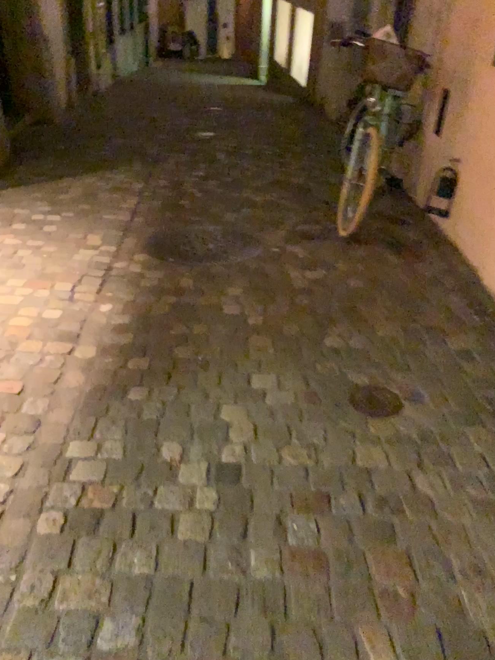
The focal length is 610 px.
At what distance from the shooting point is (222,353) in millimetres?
2438

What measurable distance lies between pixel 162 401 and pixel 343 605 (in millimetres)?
955

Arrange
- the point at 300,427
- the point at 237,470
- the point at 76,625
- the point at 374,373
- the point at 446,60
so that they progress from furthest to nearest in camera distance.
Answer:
the point at 446,60 → the point at 374,373 → the point at 300,427 → the point at 237,470 → the point at 76,625

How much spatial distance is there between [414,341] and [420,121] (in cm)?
227

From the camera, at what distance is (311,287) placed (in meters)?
3.04

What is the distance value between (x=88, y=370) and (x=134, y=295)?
69 centimetres

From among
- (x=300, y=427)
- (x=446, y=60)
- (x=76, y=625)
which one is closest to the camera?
(x=76, y=625)

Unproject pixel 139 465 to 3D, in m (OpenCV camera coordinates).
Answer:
(-0.32, 0.40, 1.82)

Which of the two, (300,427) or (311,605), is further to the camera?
(300,427)

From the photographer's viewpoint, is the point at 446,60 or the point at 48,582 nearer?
the point at 48,582

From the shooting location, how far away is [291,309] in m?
2.80

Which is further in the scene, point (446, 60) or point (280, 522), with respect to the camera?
point (446, 60)

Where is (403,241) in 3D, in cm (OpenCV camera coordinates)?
(95, -54, 372)

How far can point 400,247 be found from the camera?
362cm

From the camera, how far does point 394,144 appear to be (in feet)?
14.2

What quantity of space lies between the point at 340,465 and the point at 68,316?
55.4 inches

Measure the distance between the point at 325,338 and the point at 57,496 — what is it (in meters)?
1.30

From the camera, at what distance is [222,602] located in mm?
1415

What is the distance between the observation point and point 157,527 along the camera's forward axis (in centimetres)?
161

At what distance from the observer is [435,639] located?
1.37 meters

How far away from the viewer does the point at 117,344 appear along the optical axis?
246 centimetres

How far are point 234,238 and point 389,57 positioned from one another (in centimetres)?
131

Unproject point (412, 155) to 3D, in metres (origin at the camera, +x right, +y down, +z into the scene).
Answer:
(1.16, -1.23, 4.32)
